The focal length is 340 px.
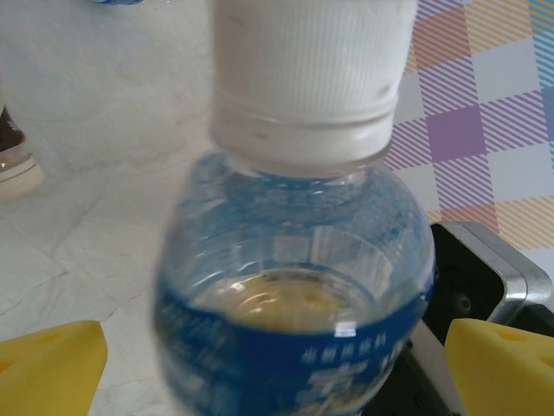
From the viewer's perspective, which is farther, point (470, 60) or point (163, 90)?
point (470, 60)

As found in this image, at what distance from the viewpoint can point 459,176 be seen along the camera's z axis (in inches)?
24.28

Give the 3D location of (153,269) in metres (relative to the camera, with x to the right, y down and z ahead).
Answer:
(-0.116, 0.059, 0.333)

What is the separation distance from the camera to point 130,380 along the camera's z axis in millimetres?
292

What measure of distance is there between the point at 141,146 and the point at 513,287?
0.324m

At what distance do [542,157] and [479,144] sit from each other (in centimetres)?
9.5

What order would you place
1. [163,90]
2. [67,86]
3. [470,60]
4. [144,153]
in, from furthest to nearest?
[470,60], [163,90], [144,153], [67,86]

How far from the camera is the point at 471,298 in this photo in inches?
5.13

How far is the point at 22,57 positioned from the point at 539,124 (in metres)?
0.700

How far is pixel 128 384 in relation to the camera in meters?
0.290

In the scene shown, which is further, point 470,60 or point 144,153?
point 470,60

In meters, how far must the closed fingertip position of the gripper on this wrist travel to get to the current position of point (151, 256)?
0.268

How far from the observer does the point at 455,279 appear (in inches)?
5.42

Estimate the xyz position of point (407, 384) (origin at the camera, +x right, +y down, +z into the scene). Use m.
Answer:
(0.057, 0.074, 0.142)

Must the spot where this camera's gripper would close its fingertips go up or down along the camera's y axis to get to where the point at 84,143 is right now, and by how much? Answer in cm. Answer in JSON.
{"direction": "up", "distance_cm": 9.1}

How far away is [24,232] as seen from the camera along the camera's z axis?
0.774ft

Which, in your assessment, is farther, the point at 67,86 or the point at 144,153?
the point at 144,153

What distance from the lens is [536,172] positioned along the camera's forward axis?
0.564 meters

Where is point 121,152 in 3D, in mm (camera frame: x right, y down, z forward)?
(-141, -53, 318)

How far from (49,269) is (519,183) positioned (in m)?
0.679

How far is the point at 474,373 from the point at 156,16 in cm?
43.9

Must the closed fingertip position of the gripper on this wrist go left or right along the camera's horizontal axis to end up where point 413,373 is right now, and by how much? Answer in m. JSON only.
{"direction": "right", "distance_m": 0.058}

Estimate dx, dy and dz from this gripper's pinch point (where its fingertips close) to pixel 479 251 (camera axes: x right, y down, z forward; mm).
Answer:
(79, -19, 36)

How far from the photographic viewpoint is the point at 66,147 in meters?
0.271

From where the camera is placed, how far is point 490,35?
1.894ft

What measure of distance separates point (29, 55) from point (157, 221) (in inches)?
6.74

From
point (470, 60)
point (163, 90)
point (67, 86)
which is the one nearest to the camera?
point (67, 86)
